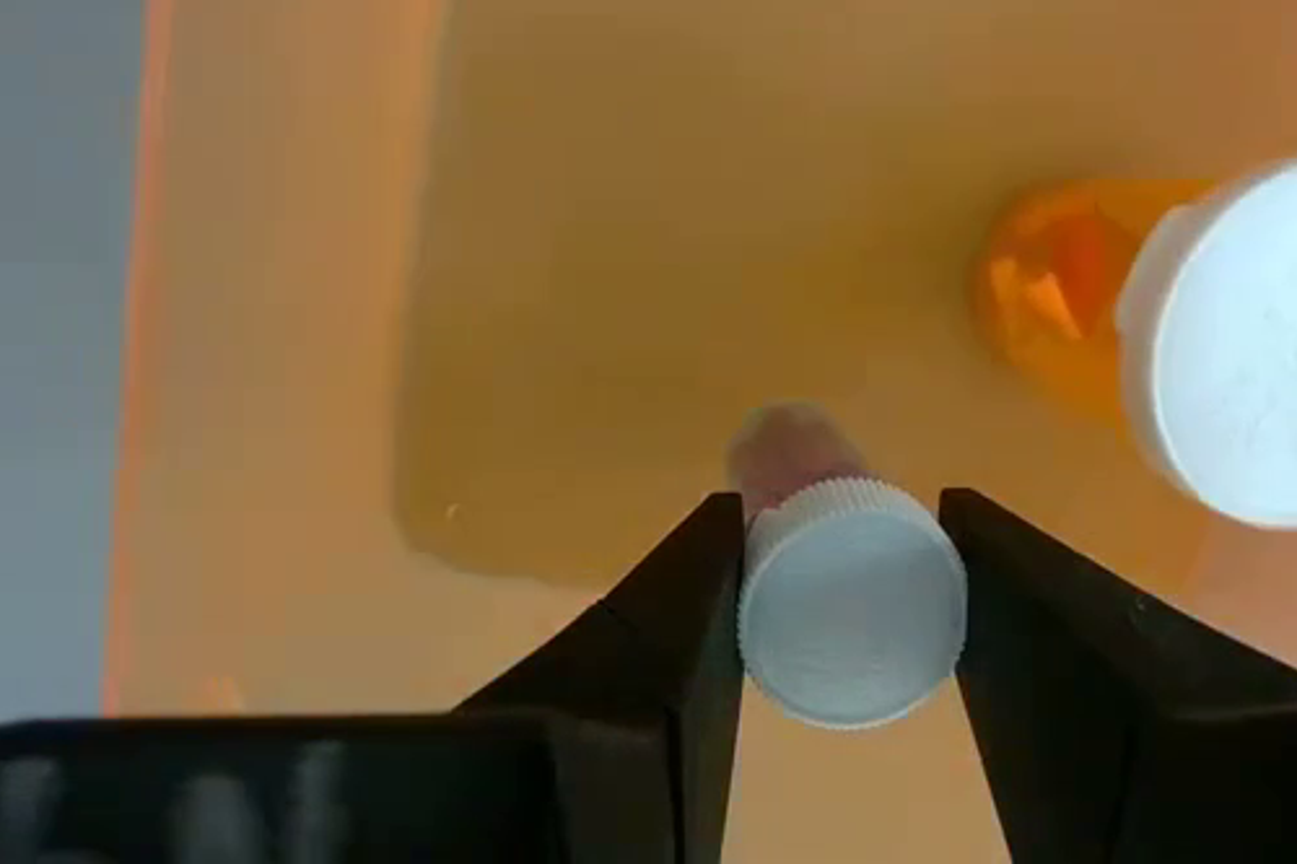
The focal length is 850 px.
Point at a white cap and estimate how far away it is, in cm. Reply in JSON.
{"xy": [854, 579], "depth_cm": 9.1}
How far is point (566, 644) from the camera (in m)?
0.066
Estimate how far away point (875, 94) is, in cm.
15.0
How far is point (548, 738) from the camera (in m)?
0.035
